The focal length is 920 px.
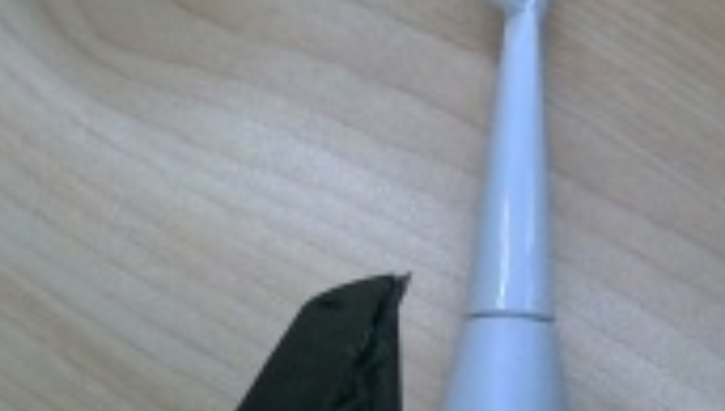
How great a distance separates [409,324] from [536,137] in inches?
1.65

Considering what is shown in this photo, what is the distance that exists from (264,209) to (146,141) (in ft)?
0.089

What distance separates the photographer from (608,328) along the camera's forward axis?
6.49 inches

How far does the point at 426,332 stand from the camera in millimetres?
169

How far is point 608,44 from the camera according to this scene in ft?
0.591

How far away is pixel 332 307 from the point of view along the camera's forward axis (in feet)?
0.317

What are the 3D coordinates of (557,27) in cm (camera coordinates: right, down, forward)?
(3.9, -3.5, 18.3)

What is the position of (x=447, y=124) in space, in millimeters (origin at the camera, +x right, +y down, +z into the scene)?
(17, -15, 180)

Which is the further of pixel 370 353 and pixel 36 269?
pixel 36 269

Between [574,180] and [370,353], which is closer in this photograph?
[370,353]

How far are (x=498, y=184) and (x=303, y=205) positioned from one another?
0.124 feet

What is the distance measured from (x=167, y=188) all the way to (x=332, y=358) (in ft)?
0.350

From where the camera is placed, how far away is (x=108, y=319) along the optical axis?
0.179 metres

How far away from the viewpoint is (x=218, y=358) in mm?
174

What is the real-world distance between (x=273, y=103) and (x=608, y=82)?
65 mm

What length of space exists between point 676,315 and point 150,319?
0.319 ft

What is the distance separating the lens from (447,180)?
177mm

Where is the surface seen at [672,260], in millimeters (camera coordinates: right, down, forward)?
(58, 10, 166)

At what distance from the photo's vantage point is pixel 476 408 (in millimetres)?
149

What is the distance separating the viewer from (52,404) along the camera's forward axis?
17.6cm

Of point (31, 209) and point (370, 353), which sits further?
point (31, 209)
